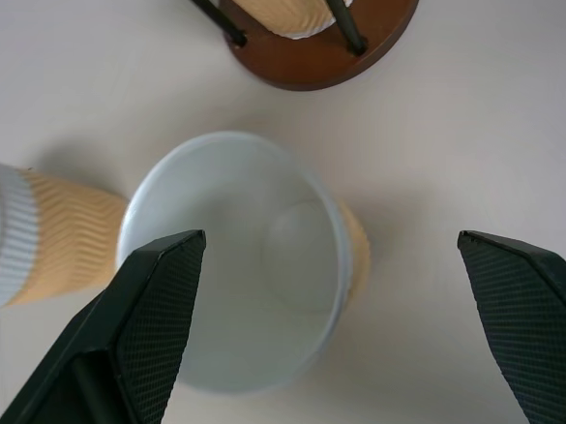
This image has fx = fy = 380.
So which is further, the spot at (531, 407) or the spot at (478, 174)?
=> The spot at (478, 174)
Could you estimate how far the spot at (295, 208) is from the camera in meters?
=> Roughly 0.180 m
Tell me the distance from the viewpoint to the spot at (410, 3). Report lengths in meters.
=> Roughly 0.170 m
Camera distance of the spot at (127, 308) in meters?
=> Roughly 0.063 m
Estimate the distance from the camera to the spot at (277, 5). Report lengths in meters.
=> Roughly 0.165 m
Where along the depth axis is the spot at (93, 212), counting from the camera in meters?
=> Roughly 0.194 m
